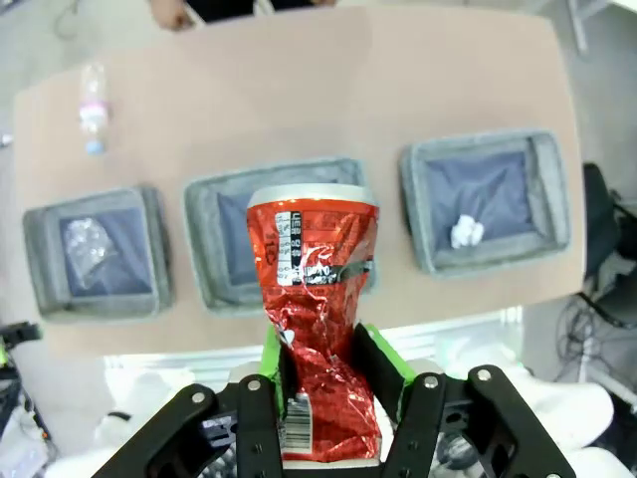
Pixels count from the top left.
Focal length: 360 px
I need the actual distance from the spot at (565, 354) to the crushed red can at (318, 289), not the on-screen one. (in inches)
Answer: About 85.0 inches.
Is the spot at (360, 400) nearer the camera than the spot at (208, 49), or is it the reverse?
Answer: The spot at (360, 400).
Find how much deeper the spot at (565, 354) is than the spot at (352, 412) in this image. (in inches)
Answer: About 59.9 inches.
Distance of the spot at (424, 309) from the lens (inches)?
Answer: About 25.5 inches.
